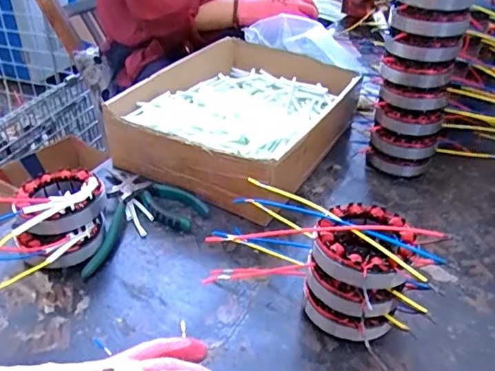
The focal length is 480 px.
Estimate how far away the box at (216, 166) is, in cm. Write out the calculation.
Endpoints: (110, 99), (307, 179)
Real span ≈ 30.2 cm
Span in pixels = √((307 − 110)² + (179 − 99)²) = 213 px
Depth = focal length × real span / span in pixels = 480 × 30.2 / 213 = 68.1 cm
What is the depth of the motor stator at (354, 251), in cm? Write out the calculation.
Endpoints: (314, 240), (415, 240)
Real span ≈ 8.7 cm
Span in pixels = 415 − 314 = 101 px
Depth = focal length × real span / span in pixels = 480 × 8.7 / 101 = 41.3 cm
